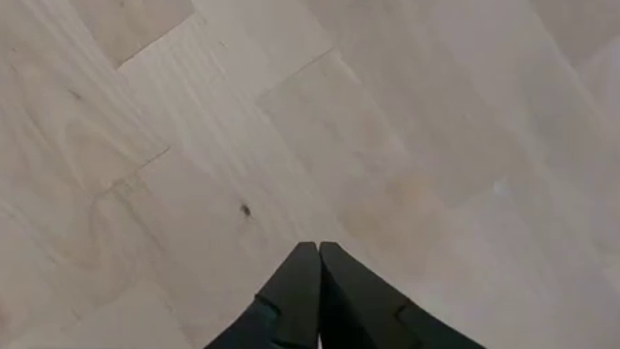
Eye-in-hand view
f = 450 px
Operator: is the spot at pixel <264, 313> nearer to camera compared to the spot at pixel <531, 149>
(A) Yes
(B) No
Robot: (A) Yes
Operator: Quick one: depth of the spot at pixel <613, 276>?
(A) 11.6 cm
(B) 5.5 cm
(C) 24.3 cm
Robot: (C) 24.3 cm
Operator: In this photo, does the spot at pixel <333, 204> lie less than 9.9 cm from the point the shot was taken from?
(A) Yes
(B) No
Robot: (B) No
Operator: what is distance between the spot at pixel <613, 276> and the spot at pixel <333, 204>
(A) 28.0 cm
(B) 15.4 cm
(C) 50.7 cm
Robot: (B) 15.4 cm
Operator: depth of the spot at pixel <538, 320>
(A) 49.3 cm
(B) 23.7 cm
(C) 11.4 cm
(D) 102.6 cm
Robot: (B) 23.7 cm
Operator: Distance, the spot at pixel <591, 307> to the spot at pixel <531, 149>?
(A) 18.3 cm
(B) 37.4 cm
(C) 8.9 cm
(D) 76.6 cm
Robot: (C) 8.9 cm
